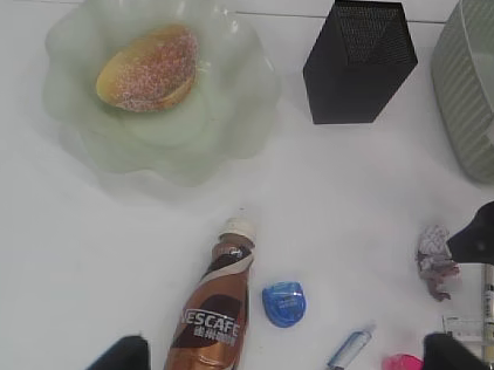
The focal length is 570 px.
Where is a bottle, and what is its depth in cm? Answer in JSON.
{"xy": [203, 357], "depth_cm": 44.6}
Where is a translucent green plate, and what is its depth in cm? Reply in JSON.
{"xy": [224, 120], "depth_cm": 58.9}
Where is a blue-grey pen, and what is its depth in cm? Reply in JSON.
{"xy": [357, 340], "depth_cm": 53.5}
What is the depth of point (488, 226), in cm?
44.0
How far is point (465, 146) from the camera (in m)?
0.620
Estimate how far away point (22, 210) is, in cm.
51.5
